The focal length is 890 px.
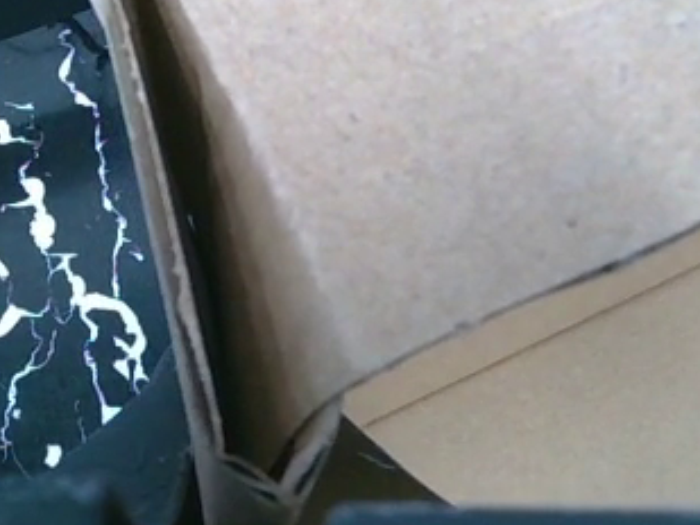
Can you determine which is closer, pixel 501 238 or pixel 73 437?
pixel 501 238

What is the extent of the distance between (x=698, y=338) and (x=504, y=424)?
0.059 metres

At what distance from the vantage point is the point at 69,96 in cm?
30.7

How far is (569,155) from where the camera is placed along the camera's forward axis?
0.253 ft

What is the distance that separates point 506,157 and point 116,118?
248mm

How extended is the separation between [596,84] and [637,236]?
1.5 cm

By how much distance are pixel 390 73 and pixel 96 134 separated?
240 mm

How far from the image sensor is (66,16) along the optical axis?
287mm

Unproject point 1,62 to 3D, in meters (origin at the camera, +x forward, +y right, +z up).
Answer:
(0.314, -0.129, 0.074)

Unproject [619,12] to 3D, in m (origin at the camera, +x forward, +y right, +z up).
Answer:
(0.084, 0.025, 0.023)

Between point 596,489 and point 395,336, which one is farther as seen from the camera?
point 596,489

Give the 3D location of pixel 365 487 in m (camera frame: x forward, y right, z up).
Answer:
(0.075, 0.001, -0.019)

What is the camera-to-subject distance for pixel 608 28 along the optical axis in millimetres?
83

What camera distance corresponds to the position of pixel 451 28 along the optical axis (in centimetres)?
8.2

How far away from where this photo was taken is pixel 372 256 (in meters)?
0.072

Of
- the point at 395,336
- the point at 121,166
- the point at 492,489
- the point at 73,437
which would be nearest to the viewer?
the point at 395,336

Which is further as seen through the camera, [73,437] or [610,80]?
[73,437]

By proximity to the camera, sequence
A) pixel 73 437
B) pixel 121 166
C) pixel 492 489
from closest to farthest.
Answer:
pixel 492 489
pixel 73 437
pixel 121 166

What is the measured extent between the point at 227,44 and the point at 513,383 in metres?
0.167

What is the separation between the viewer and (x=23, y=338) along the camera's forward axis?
270 millimetres

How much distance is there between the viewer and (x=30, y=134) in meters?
0.301

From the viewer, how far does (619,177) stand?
0.076m
